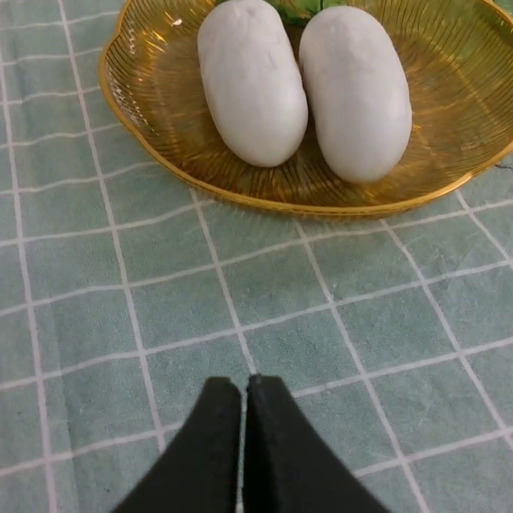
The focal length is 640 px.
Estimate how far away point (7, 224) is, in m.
0.341
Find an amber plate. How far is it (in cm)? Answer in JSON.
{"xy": [484, 121], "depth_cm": 37.3}
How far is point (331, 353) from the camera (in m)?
0.296
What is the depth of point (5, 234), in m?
0.337
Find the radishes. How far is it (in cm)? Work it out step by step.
Location: (255, 85)
Endpoints: (205, 94), (299, 71)
Size in the image = √((299 − 205)² + (94 − 71)²) = 97 px
True size ≈ 5.2 cm
Distance from the camera = focal length × true size ÷ size in the image = 640 × 5.2 ÷ 97 = 34.3 cm
